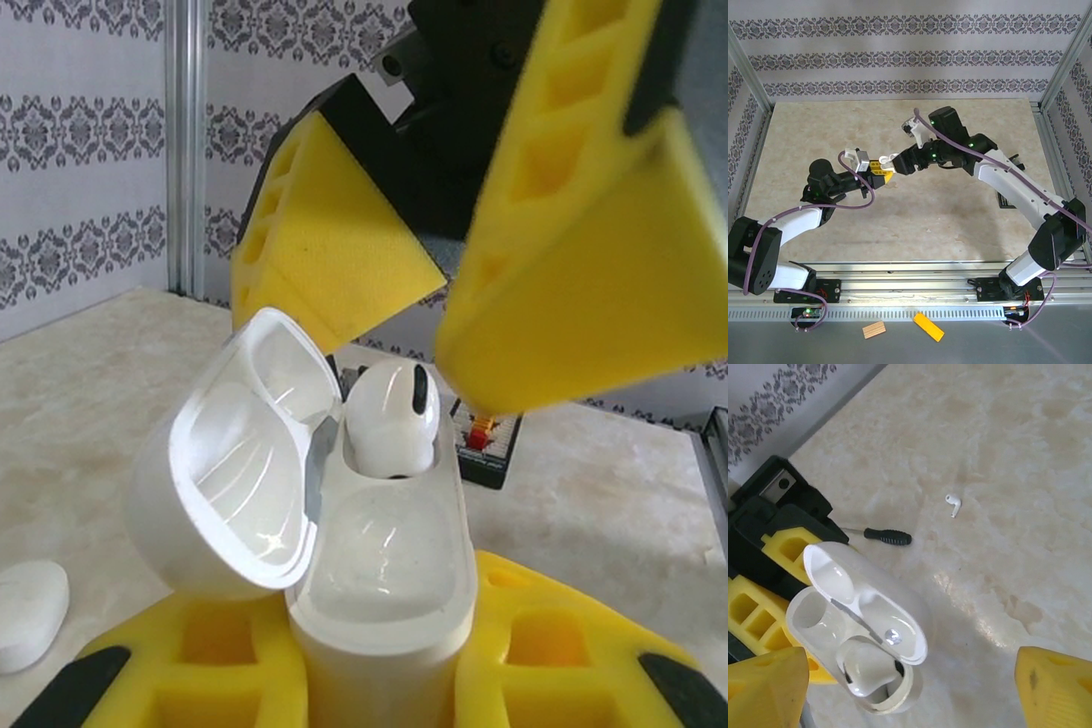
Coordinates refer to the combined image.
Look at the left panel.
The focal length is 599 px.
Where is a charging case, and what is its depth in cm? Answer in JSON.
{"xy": [387, 599], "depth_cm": 6.5}
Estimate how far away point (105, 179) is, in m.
0.70
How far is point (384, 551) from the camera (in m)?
0.07
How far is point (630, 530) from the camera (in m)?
0.48
